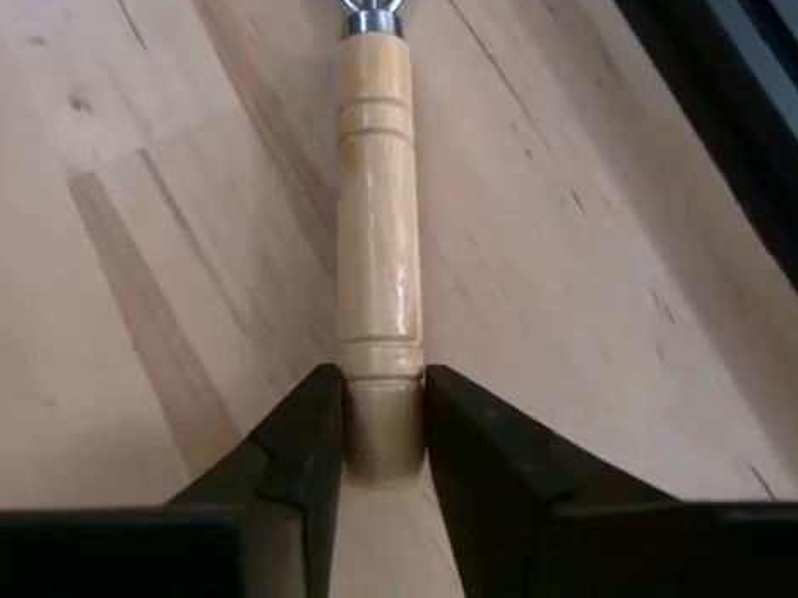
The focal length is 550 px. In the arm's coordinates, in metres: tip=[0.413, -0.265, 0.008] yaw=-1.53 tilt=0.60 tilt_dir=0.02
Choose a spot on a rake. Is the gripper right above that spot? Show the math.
Rake: at (377, 239)
Spot straight below the gripper: (391, 382)
Error right in the picture ≈ -0.003 m
Error up in the picture ≈ 0.026 m
Picture right, in the arm's axes = (cos(yaw), sin(yaw)) = (cos(-1.53), sin(-1.53)) = (0.041, -0.999)
Picture up, in the arm's axes = (-sin(yaw), cos(yaw)) = (0.999, 0.041)
Move = error right × picture right + error up × picture up = -0.003 × (0.041, -0.999) + 0.026 × (0.999, 0.041) = (0.026, 0.004) m
Goal = tip + move = (0.413, -0.265) + (0.026, 0.004) = (0.439, -0.261) m
Length of the move = √(0.026² + 0.004²) = 0.026 m
Lined up (within 0.02 m)? 0.026 ≥ 0.02, so no
